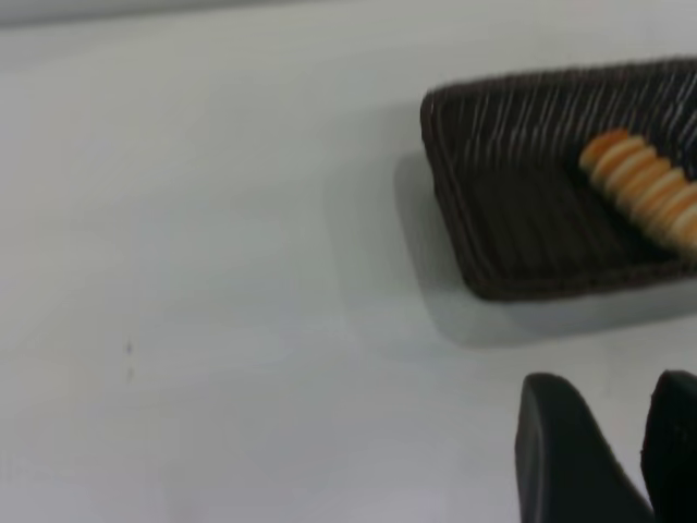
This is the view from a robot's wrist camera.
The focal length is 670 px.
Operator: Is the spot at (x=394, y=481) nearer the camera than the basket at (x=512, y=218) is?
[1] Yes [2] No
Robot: 1
